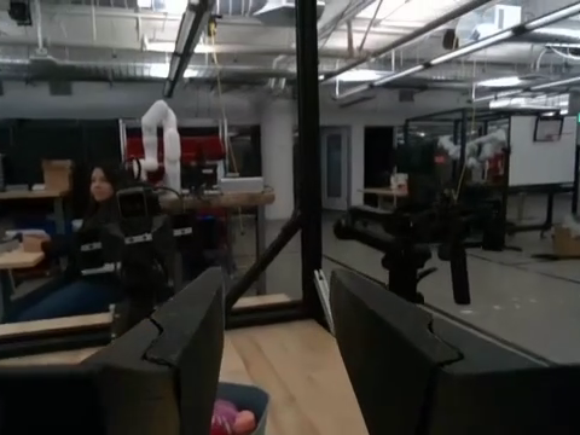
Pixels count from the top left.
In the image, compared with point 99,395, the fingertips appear higher.
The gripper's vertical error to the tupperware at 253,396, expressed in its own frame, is 12.2 inches down.
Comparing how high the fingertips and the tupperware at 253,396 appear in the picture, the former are higher.
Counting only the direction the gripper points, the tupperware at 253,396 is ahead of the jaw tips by 11.0 inches.
